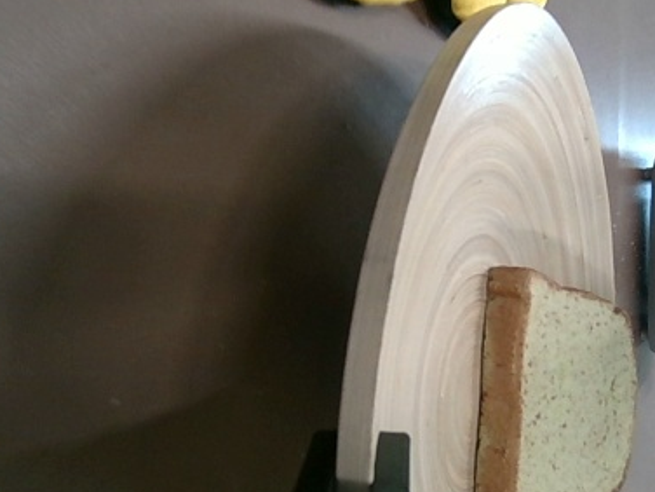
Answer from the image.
What's the distance to the point at [140, 276] from the camera position? Answer in a sentence. Answer: The point at [140, 276] sits about 19.6 cm away.
For this image, determine the depth of the point at [627, 302]. Tell me briefly. Answer: Approximately 70.4 cm.
Next: the point at [218, 274] or the point at [27, 217], which is closer to the camera? Answer in a sentence. Answer: It's the point at [27, 217].
Depth estimate for the point at [608, 454], please. Tell me briefly. Answer: Depth: 33.1 cm.
For this image, determine the depth of the point at [523, 389]. Tell me briefly. Answer: Close to 26.6 cm.
